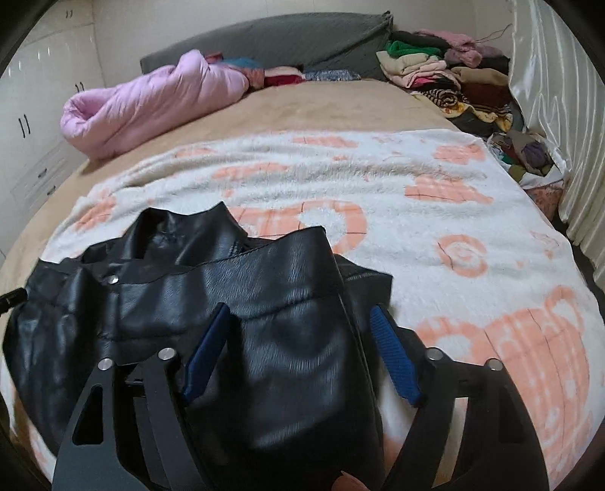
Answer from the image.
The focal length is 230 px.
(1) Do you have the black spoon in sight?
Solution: Nope
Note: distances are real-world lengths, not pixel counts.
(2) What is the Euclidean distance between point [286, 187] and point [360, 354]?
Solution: 0.246 m
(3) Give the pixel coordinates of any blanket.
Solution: [453, 212]
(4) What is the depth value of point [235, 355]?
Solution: 0.112 m
